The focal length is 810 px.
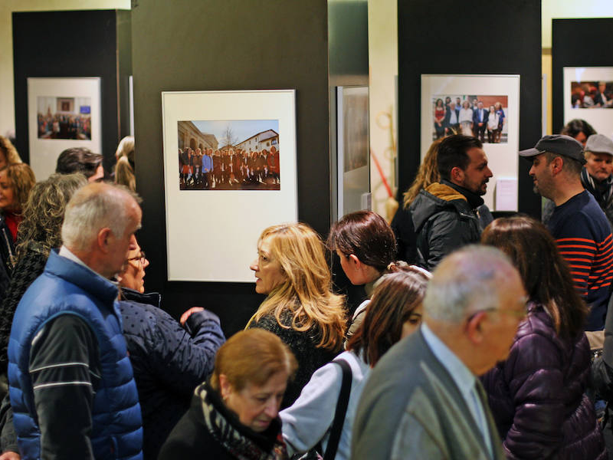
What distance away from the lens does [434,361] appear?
1627 millimetres

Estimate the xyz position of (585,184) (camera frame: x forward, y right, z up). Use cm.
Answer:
(627, 218, 36)

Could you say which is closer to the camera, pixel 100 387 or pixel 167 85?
pixel 100 387

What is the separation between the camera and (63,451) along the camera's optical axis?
7.48ft

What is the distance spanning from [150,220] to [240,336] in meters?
2.36

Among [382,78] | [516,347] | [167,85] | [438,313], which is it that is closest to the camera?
[438,313]

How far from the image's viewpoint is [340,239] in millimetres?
3344

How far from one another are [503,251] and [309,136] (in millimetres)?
1744

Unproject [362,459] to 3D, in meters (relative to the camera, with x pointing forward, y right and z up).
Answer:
(1.59, 0.11, -0.45)

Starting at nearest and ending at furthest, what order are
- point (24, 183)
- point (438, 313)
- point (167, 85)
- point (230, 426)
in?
point (438, 313) < point (230, 426) < point (167, 85) < point (24, 183)

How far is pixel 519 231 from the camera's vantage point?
2.63 meters

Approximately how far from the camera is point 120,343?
2.46m

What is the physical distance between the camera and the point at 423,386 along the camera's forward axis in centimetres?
159

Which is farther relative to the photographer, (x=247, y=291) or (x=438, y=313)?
(x=247, y=291)

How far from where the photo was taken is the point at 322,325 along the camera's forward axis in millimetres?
3009

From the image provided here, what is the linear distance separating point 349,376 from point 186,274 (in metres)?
2.09

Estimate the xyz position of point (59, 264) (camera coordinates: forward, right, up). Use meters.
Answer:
(2.42, -0.74, -0.10)

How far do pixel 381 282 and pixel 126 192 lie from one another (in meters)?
0.86

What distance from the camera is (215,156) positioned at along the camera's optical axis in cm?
420

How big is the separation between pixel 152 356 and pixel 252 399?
26.2 inches

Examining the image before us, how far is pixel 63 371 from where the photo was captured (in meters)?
2.29

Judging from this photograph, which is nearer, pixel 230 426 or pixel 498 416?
pixel 230 426

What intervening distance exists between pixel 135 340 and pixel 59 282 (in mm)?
357
